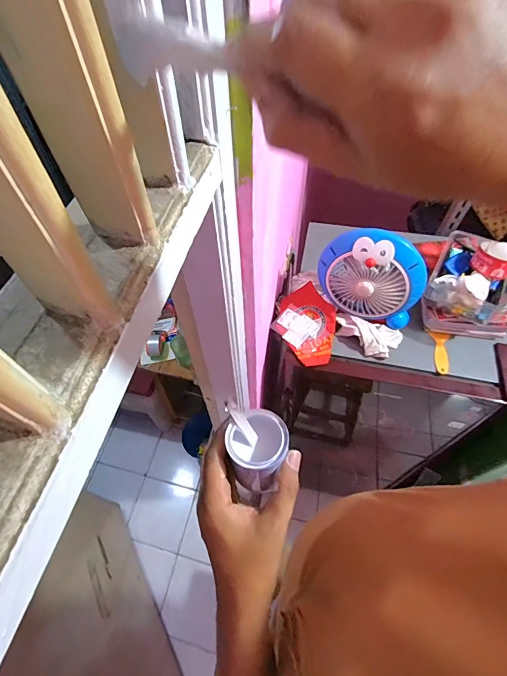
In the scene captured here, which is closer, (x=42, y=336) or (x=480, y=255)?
(x=42, y=336)

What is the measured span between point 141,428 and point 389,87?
2331mm

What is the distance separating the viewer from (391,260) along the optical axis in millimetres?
817

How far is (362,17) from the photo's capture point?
0.377ft

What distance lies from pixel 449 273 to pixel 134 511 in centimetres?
200.0

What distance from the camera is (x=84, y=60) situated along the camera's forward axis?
0.511 feet

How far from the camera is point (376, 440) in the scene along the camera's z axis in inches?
85.39

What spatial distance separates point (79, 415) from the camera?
0.202m

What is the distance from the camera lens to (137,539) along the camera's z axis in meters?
2.065

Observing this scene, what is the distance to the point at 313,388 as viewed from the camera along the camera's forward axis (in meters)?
2.372

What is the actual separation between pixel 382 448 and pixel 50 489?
86.42 inches

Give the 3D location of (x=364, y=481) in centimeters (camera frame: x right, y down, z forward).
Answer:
(62.4, 80.1, 219.3)

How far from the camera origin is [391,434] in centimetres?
222.5

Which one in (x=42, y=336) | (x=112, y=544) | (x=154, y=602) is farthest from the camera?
(x=154, y=602)

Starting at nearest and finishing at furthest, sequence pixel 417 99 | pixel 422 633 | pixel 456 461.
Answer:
pixel 417 99, pixel 422 633, pixel 456 461

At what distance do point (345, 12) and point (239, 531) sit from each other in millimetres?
336

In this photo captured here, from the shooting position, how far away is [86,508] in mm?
1525

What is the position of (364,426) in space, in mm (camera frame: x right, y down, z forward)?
(645, 510, 2251)

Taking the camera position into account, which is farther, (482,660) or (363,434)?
(363,434)

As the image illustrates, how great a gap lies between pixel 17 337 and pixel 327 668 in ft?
0.969

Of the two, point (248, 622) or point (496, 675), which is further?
point (248, 622)

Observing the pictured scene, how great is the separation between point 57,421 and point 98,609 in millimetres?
1441

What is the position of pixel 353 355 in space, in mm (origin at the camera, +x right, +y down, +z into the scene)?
(244, 40, 934)
